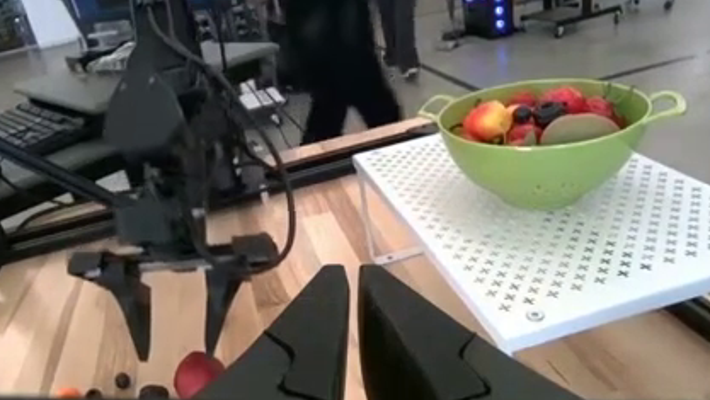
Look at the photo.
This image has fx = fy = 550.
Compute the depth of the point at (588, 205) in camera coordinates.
0.45 metres

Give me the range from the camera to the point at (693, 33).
3.88 metres

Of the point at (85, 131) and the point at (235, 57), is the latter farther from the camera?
yes

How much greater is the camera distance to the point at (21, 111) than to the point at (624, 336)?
0.74 metres

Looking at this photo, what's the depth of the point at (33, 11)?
4.26 metres

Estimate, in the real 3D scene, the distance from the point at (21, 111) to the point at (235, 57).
0.54 metres

